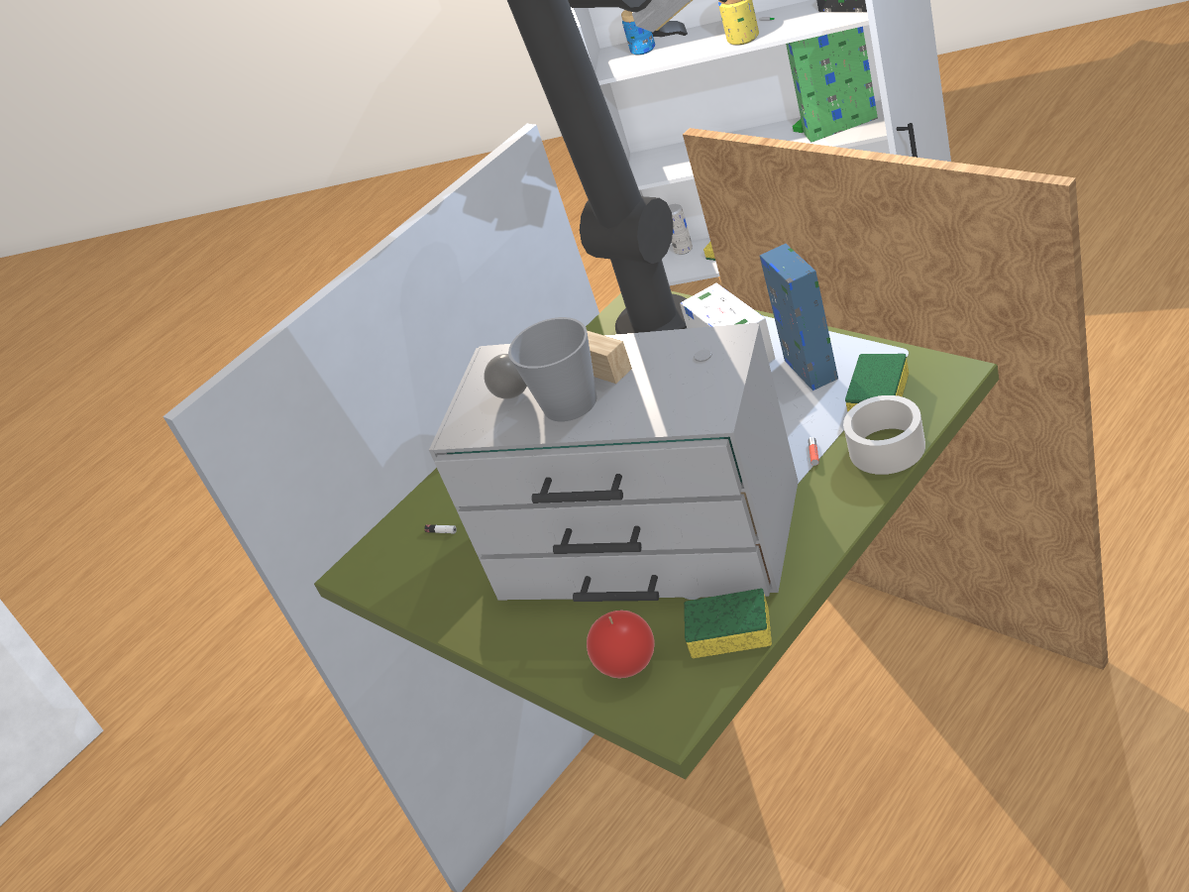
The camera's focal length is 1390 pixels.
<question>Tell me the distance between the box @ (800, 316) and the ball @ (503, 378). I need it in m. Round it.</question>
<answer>0.4 m.</answer>
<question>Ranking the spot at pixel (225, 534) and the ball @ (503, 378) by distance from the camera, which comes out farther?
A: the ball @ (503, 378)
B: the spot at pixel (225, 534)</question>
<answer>B</answer>
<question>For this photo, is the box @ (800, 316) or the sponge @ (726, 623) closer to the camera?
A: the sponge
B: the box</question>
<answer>A</answer>
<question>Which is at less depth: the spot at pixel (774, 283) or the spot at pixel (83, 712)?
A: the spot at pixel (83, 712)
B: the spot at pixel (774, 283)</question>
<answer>B</answer>
